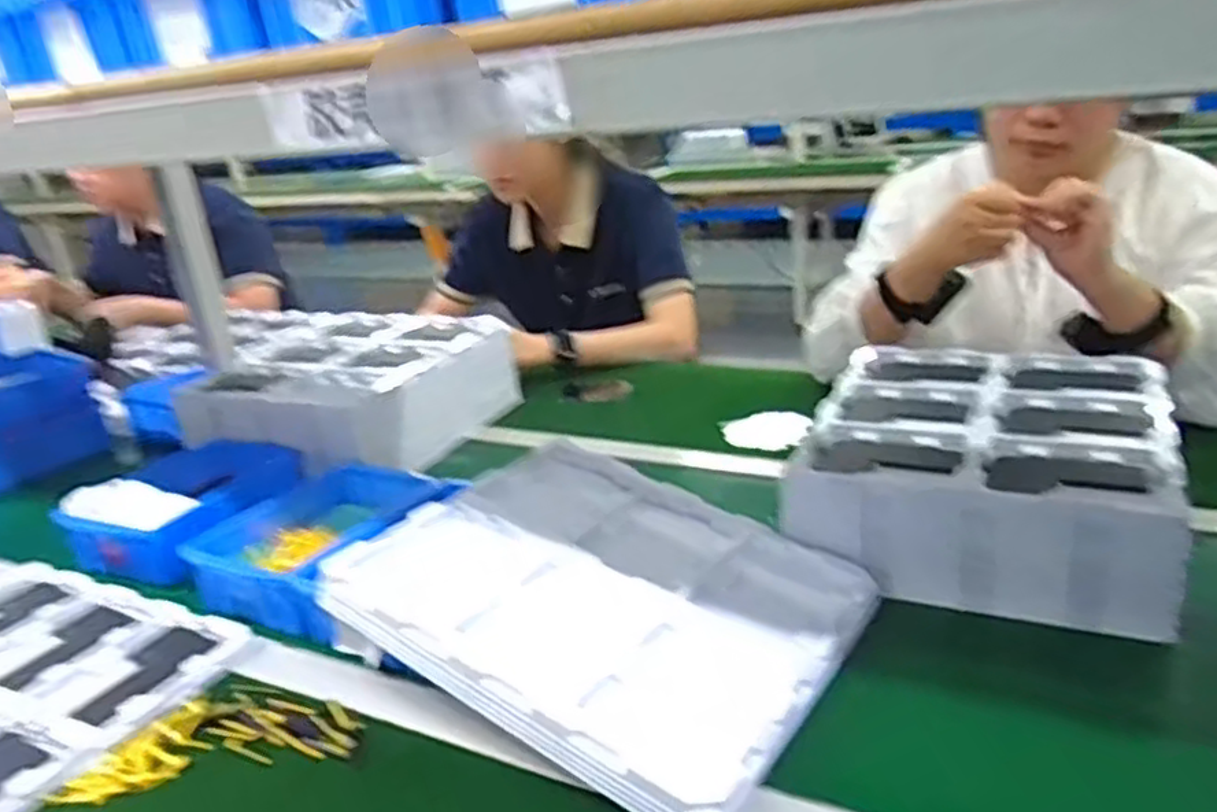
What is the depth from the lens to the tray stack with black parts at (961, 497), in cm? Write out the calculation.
Edge pixels: (779, 499), (1191, 499)
Physical size across the line of sight ~ 39.2 cm
Size in pixels = 1191 - 779 = 412 px
Focal length ~ 880 px
Depth = focal length * physical size / size in pixels = 880 * 39.2 / 412 = 83.7 cm
